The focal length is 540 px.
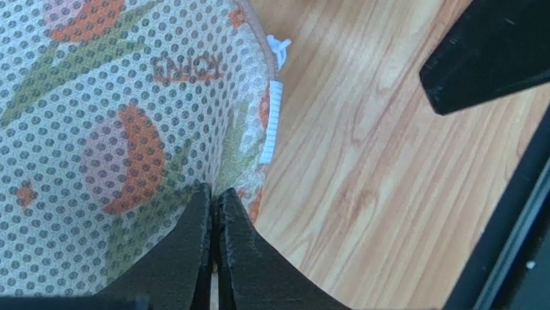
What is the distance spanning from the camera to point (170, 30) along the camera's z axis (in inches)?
5.73

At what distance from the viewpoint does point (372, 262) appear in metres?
0.253

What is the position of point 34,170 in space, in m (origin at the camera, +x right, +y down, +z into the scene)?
(-0.063, 0.004, 0.137)

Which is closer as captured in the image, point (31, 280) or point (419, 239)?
point (31, 280)

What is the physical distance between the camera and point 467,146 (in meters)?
0.258

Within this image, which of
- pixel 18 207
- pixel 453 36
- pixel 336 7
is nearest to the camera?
pixel 453 36

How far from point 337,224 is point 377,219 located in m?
0.019

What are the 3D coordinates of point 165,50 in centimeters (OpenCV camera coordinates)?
(-3.0, -2.9, 14.5)

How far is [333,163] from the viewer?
245 millimetres

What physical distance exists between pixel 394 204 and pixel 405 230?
14mm

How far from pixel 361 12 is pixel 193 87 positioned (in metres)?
0.121

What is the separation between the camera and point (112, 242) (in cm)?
14.1

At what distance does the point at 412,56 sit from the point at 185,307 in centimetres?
20.1

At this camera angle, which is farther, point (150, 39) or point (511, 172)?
point (511, 172)

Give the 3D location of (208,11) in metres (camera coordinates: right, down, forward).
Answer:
(-0.019, -0.040, 0.147)

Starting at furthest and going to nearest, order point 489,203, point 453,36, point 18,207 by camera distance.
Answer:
point 489,203, point 18,207, point 453,36

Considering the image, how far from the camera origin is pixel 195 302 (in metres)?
0.076

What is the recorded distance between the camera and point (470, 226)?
0.261m

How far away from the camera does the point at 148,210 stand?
144 mm

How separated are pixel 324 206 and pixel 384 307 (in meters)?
0.055

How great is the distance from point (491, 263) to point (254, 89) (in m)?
0.174

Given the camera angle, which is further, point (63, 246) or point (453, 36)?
point (63, 246)

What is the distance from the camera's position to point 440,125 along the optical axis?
25.4 cm
